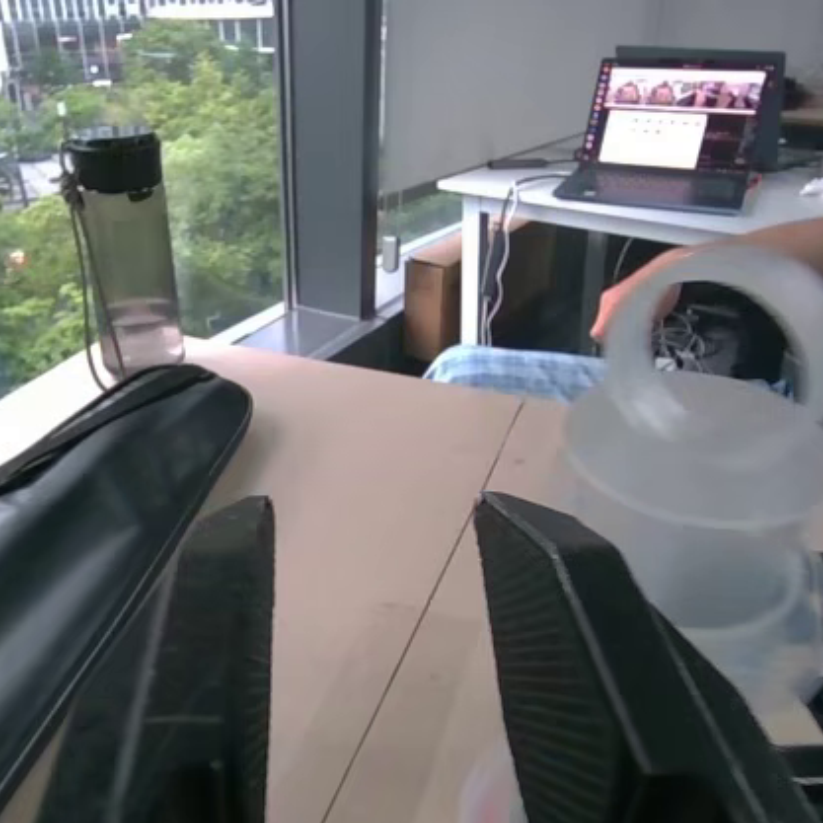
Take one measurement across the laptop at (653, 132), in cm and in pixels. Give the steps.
Real span ≈ 24.9 cm
Edge pixels: (589, 126), (756, 142)
Apparent span = sqrt((756 - 589)^2 + (142 - 126)^2) = 168 px
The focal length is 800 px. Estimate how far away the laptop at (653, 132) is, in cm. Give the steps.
Depth = focal length * real span / apparent span = 800 * 24.9 / 168 = 118.6 cm
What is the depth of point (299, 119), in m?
1.138
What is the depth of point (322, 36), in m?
1.077
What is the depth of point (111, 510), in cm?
42.8
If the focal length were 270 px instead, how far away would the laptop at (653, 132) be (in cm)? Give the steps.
Depth = focal length * real span / apparent span = 270 * 24.9 / 168 = 40.0 cm
